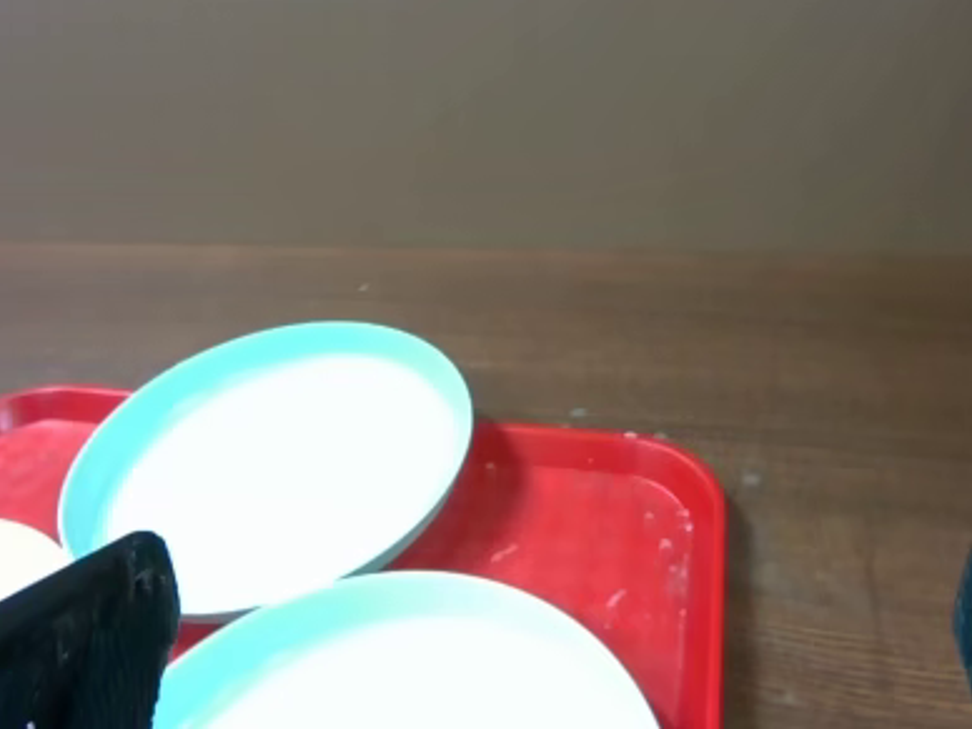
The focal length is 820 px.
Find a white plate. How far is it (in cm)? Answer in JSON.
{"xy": [409, 650], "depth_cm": 29.5}
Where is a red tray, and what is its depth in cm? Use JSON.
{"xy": [582, 517], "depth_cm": 36.6}
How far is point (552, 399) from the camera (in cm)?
45.9
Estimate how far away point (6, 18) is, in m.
0.616
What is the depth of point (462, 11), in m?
0.564
